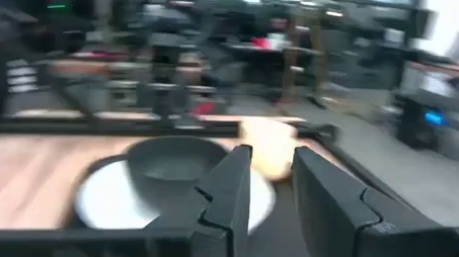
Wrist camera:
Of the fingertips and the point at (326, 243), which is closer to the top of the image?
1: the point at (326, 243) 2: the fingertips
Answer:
2: the fingertips
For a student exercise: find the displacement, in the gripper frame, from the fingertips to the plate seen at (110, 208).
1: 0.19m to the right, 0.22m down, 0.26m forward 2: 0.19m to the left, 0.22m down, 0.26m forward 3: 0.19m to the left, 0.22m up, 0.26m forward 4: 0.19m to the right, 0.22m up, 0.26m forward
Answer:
2: 0.19m to the left, 0.22m down, 0.26m forward
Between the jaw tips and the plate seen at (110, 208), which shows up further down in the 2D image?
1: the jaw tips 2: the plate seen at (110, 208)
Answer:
2: the plate seen at (110, 208)
